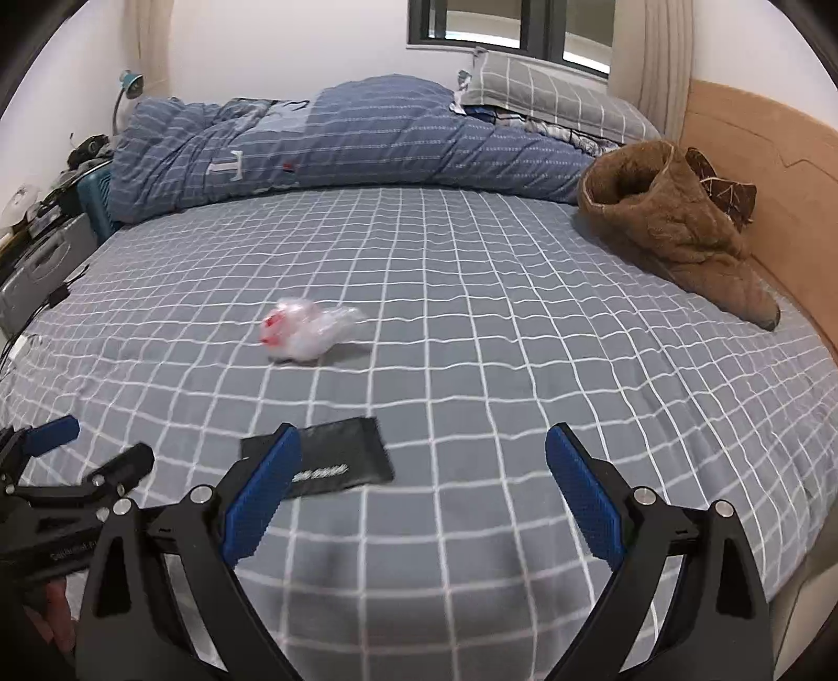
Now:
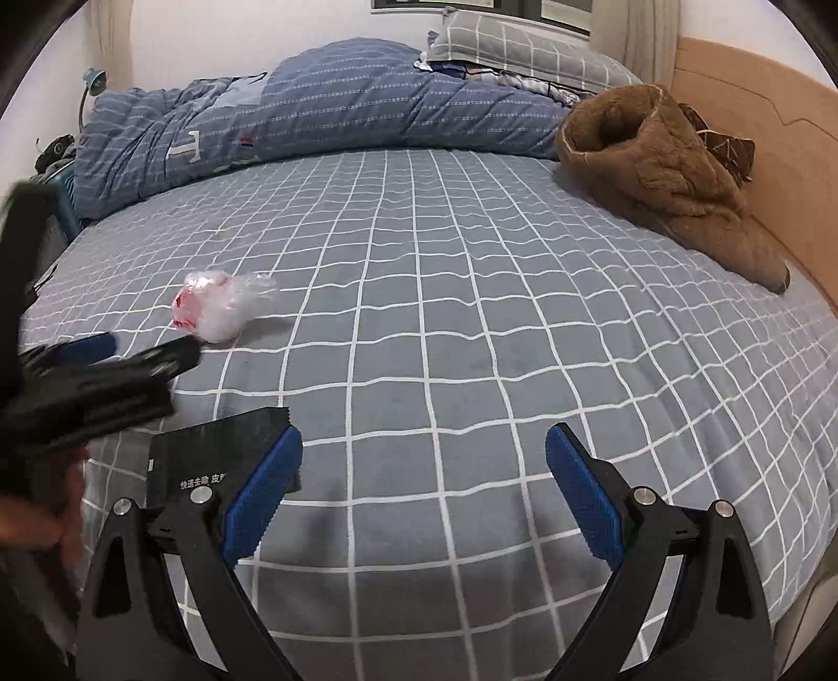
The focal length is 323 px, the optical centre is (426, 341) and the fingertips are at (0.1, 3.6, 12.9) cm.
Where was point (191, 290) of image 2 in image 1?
[284, 315]
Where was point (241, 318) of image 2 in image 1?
[331, 342]
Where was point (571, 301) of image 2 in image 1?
[590, 341]
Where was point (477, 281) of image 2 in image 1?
[517, 322]
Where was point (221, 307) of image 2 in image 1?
[313, 332]
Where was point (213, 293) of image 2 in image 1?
[305, 319]
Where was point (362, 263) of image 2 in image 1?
[421, 301]
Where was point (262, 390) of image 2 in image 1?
[351, 403]
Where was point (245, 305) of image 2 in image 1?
[337, 332]
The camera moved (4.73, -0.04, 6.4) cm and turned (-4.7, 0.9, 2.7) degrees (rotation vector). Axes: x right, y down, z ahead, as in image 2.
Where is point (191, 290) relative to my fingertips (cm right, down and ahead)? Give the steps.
Match in image 1: (284, 315)
Lens distortion: too large to triangulate
Depth by eye ≈ 19.6 cm
Right of the camera ≈ -17.8 cm
Down from the camera ≈ -3.9 cm
From the fingertips = (right, down, depth) - fingertips = (-17.8, -3.9, 19.6) - (0.1, 3.6, 12.9) = (-17.9, -7.5, 6.7) cm
Between the fingers? no
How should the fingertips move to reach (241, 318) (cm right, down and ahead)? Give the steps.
Match in image 1: (331, 342)
Lens distortion: too large to triangulate
Depth by eye ≈ 20.9 cm
Right of the camera ≈ -13.6 cm
Down from the camera ≈ -1.7 cm
From the fingertips = (right, down, depth) - fingertips = (-13.6, -1.7, 20.9) - (0.1, 3.6, 12.9) = (-13.7, -5.3, 8.0) cm
Between the fingers? no
